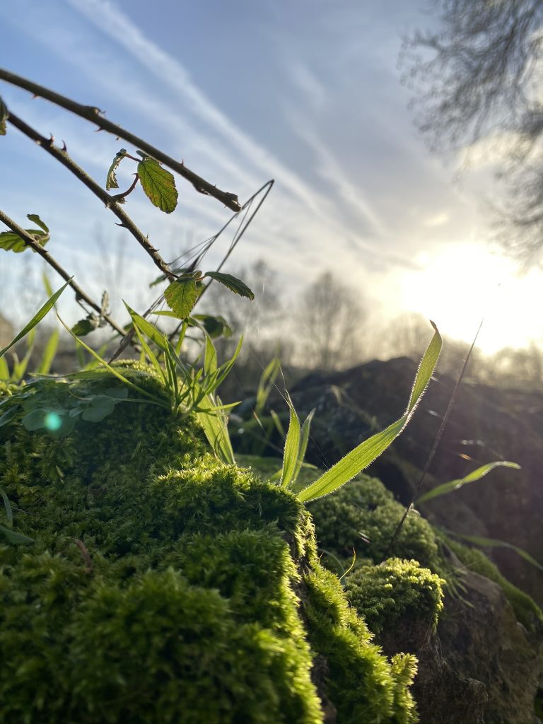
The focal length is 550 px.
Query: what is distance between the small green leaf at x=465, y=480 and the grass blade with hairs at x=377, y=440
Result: About 113 mm apart.
